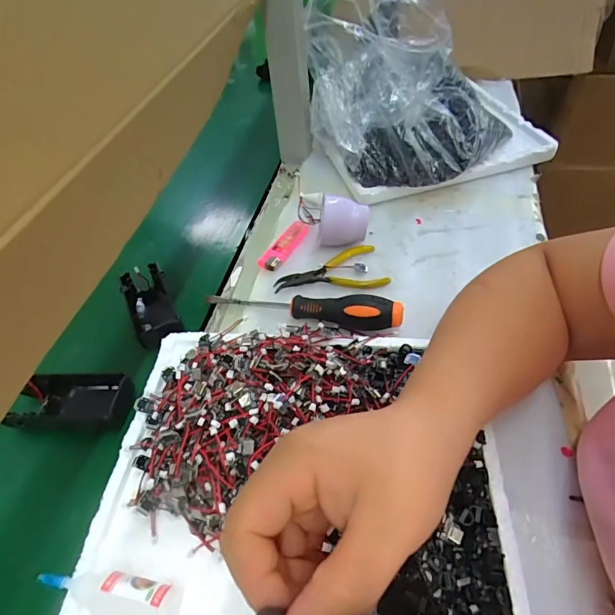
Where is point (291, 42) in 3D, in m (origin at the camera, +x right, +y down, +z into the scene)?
(-0.019, -0.311, 0.478)

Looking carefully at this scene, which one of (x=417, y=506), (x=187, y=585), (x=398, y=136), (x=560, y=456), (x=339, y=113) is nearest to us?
(x=417, y=506)

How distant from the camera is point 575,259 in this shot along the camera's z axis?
301 millimetres

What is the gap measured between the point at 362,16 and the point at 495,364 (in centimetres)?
42.7

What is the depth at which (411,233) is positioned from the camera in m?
0.472

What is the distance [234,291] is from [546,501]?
12.88 inches

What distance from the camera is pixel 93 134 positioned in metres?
0.600

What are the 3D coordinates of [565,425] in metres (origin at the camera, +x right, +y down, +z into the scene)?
(0.200, 0.092, 0.317)

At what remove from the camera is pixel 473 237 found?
1.518ft

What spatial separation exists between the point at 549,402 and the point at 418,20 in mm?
419

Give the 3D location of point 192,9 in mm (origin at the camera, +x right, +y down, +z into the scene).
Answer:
(-123, -316, 433)

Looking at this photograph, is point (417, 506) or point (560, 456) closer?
point (417, 506)

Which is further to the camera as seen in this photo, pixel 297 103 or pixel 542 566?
pixel 297 103

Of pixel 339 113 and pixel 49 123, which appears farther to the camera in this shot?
pixel 49 123

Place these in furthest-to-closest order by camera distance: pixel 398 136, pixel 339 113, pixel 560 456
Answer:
pixel 339 113, pixel 398 136, pixel 560 456

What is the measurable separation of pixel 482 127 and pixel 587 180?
2.265ft

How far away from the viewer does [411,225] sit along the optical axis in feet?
1.573

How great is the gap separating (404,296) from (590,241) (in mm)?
161

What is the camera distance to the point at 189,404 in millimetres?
287

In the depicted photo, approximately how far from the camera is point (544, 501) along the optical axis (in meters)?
0.285

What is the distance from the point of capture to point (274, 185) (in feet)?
1.792

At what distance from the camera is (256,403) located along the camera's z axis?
0.946 feet

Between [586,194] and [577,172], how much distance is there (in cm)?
6.8
